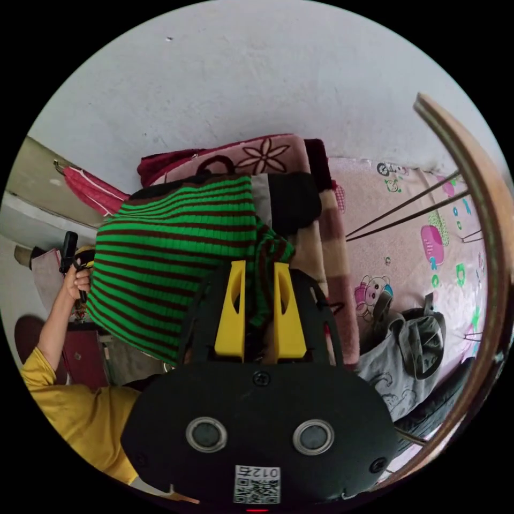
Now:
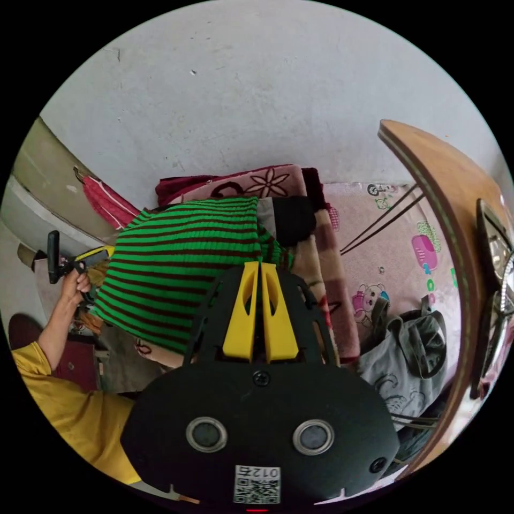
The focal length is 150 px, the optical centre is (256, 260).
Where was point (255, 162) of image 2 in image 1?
[248, 131]
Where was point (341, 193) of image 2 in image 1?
[347, 169]
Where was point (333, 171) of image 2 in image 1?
[340, 144]
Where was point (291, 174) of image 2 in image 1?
[292, 146]
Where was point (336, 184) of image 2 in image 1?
[342, 159]
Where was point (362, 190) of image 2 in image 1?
[371, 169]
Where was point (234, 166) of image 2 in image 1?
[224, 136]
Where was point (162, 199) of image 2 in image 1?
[145, 180]
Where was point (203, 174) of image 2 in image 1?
[187, 148]
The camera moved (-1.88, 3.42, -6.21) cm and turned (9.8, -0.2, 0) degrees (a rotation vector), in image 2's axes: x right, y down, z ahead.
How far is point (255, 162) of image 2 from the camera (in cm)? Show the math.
Same point in image 1: (248, 131)
Lens distortion: too large to triangulate
Depth by eye ≈ 50.0 cm
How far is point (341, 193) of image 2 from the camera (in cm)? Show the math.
Same point in image 1: (347, 169)
Lens distortion: too large to triangulate
Depth by eye ≈ 61.1 cm
